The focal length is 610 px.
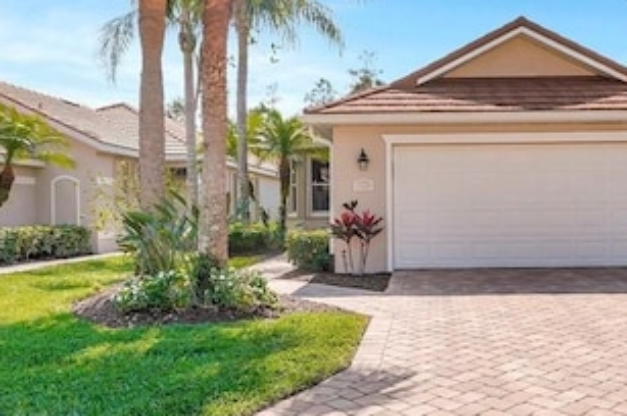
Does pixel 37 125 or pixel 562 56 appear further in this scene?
pixel 37 125

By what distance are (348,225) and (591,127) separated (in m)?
5.04

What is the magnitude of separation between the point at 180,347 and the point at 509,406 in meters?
3.45

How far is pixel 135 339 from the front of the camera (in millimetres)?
7043

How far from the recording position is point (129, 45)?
2037cm

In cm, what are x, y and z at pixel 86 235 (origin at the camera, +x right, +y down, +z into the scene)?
(-665, 81, 2000)

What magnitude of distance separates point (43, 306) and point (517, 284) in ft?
23.7

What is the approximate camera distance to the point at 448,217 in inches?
459

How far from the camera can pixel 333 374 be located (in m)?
5.57

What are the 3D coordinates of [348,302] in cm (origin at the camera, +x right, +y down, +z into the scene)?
(56, 140, 908)

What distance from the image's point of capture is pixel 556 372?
5.28m

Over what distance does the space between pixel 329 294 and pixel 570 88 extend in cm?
653

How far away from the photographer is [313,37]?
21981mm

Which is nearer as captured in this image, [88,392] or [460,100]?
[88,392]

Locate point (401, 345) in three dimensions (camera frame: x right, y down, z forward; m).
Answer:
(0.97, 1.49, 6.53)

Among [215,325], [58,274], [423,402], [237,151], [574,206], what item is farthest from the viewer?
[237,151]

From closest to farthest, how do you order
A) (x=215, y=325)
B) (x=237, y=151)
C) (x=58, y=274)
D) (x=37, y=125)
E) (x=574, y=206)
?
(x=215, y=325) → (x=574, y=206) → (x=58, y=274) → (x=37, y=125) → (x=237, y=151)

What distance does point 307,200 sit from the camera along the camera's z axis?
2460 cm

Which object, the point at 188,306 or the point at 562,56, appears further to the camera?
the point at 562,56

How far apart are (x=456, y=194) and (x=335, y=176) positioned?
2406mm

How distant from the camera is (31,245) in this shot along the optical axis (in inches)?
708

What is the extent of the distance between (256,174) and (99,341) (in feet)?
77.7

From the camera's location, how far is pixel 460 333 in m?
6.91
